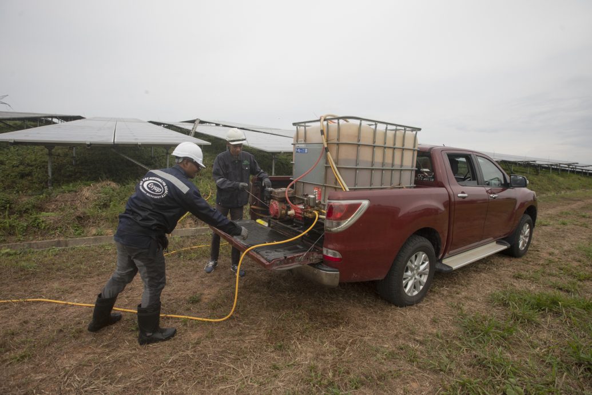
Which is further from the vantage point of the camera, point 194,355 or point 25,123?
point 25,123

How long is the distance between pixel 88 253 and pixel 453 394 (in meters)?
5.10

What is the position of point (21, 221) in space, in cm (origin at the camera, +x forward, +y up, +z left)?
(521, -43, 486)

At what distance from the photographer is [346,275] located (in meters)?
2.72

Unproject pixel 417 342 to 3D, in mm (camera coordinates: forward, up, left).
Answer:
(2635, -1291, -1089)

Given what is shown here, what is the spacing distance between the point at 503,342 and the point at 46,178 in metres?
8.77

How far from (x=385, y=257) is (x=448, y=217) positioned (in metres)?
1.17

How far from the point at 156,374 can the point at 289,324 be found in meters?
1.19

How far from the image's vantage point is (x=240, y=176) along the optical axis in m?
4.11

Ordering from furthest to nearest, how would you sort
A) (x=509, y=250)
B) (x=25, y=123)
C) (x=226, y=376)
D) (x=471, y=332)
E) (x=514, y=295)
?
(x=25, y=123)
(x=509, y=250)
(x=514, y=295)
(x=471, y=332)
(x=226, y=376)

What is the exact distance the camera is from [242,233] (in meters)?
2.82

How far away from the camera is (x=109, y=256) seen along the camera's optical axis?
15.1ft

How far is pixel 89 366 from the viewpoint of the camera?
2.29m

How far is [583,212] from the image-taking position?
29.8 feet

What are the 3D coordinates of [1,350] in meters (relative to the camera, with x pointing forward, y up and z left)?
(2.43, -1.26, 2.42)

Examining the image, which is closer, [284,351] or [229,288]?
[284,351]

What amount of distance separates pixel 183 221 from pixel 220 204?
94.2 inches

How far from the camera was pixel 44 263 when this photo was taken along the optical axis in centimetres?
423

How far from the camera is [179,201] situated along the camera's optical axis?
2.55 meters

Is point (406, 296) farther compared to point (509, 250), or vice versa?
point (509, 250)

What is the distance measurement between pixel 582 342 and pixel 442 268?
1249 mm

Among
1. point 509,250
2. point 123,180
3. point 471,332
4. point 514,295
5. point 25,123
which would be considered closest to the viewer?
point 471,332

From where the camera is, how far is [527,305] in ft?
10.3
